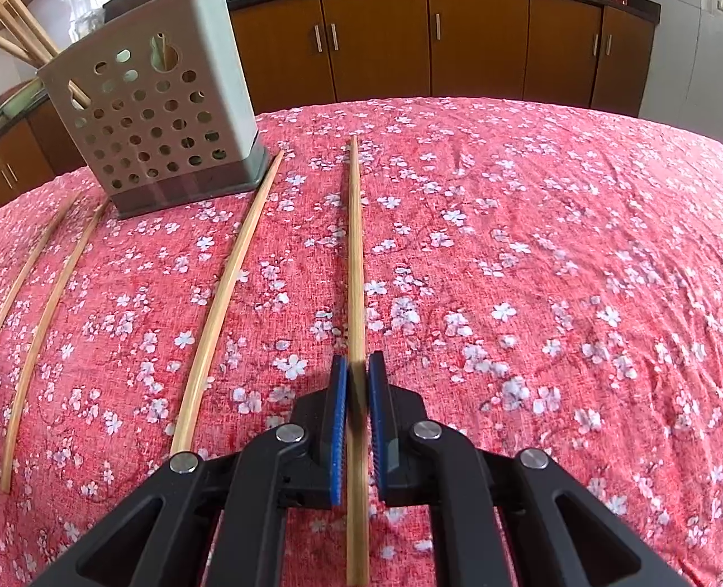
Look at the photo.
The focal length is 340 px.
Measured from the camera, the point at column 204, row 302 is 161 mm away.
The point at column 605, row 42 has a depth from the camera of 905 mm.
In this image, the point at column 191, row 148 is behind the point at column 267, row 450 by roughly 121 mm.
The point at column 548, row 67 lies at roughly 1059 mm from the camera.
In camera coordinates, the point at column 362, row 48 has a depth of 1028 mm.
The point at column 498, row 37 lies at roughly 981 mm from the camera.
